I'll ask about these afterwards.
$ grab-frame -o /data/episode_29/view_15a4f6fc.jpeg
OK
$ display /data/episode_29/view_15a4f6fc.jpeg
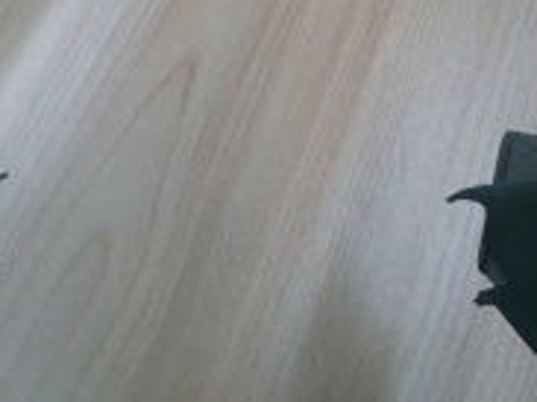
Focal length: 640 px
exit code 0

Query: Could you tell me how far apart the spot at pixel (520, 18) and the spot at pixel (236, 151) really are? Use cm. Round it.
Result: 8
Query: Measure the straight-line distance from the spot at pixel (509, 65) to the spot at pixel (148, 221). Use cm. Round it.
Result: 10
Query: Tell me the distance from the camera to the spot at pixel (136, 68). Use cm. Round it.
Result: 16
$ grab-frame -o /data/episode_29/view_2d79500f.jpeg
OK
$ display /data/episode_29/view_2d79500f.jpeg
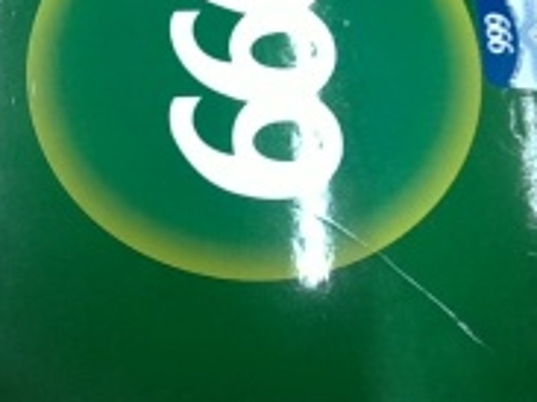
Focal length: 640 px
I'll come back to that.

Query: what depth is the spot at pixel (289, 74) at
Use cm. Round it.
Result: 8
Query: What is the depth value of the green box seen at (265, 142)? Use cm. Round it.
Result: 8
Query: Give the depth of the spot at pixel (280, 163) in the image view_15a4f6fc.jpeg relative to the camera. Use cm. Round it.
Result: 15
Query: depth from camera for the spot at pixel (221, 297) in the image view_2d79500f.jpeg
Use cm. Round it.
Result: 8
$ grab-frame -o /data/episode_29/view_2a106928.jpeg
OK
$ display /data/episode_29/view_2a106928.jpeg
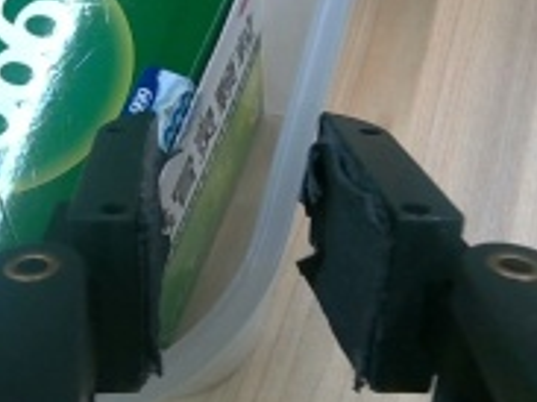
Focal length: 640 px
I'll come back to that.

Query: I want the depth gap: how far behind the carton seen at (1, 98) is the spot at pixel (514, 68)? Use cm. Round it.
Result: 9
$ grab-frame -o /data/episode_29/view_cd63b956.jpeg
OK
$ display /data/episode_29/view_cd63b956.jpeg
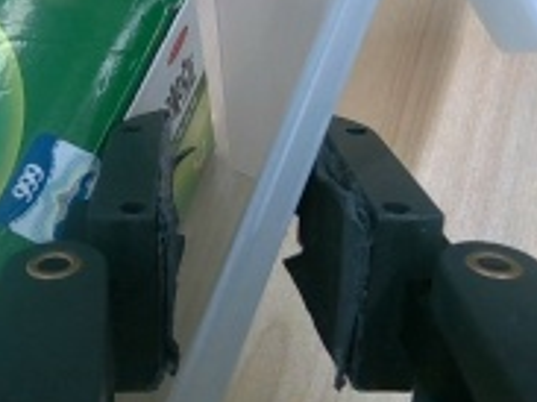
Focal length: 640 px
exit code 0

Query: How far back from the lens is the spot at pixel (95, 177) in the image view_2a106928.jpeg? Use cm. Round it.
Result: 8
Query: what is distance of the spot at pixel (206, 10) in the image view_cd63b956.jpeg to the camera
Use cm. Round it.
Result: 19
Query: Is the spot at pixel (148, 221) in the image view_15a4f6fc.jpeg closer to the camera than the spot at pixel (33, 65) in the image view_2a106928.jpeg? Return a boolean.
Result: false
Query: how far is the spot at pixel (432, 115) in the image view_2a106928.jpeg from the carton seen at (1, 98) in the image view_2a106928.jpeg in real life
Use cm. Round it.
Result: 13
